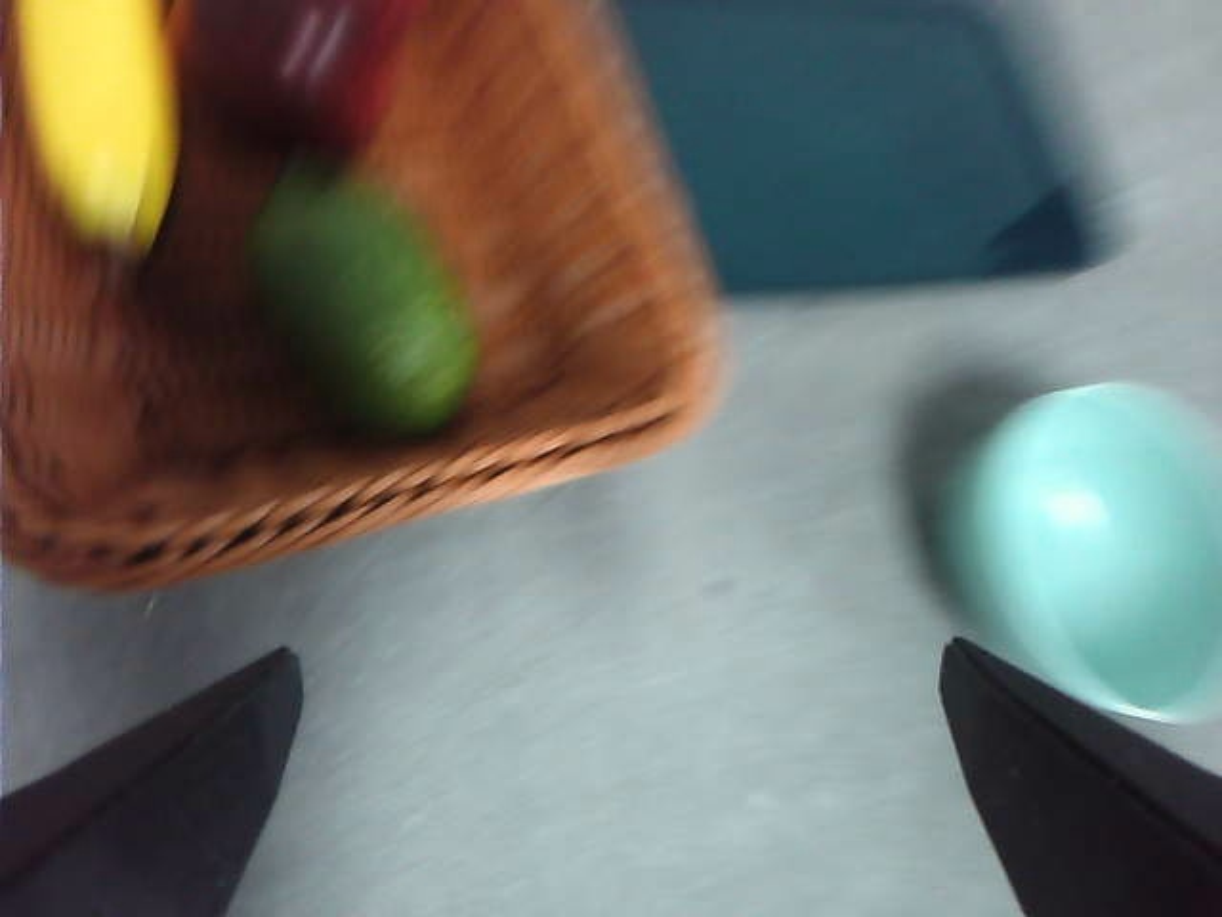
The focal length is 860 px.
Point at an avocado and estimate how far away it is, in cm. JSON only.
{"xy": [365, 325], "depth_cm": 22.6}
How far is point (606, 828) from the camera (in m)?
0.277
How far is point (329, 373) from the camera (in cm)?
23.4
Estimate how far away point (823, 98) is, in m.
0.375
